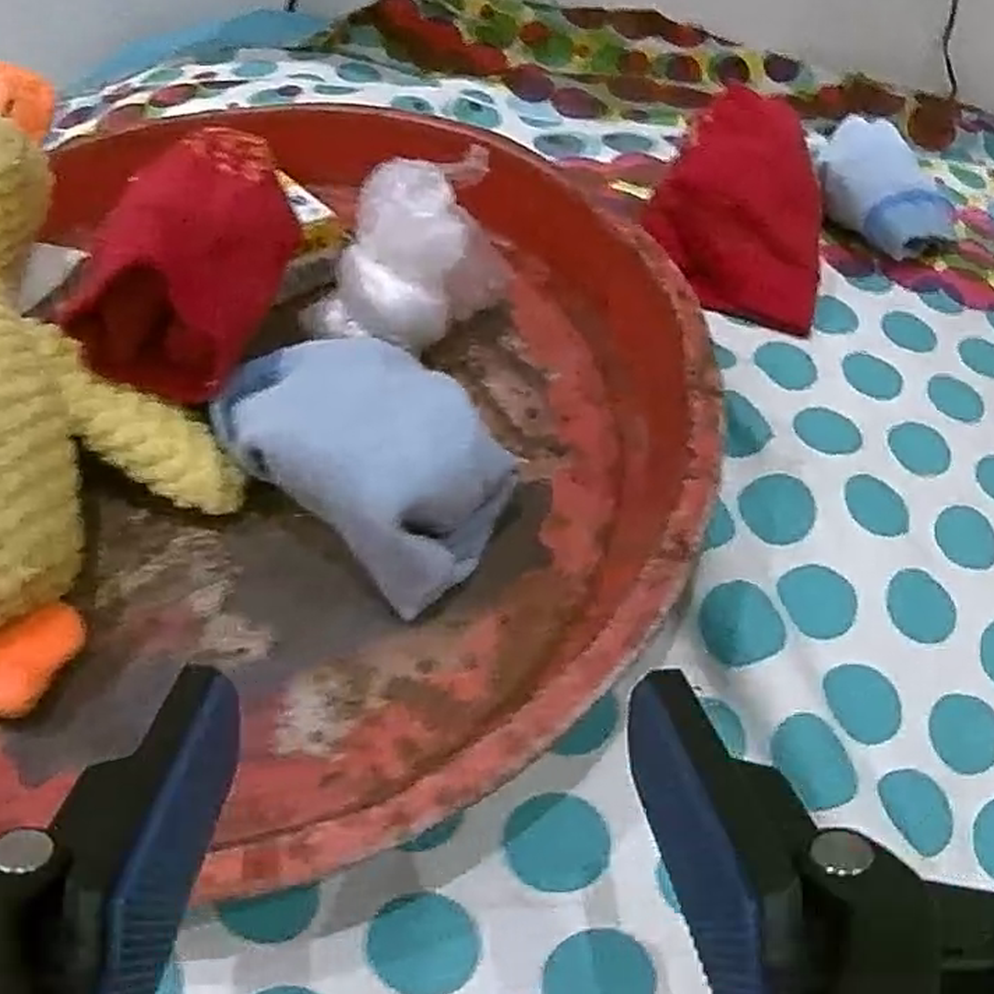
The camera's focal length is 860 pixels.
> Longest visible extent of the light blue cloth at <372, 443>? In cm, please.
Approximately 7.9 cm.
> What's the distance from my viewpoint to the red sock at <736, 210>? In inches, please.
Approximately 11.5 in.
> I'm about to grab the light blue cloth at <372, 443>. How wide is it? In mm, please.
Approximately 48 mm.
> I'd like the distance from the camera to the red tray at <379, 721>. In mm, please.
Approximately 199 mm.
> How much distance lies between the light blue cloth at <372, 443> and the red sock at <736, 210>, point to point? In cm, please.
Approximately 17.6 cm.
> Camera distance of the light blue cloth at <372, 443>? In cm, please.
Approximately 20.7 cm.
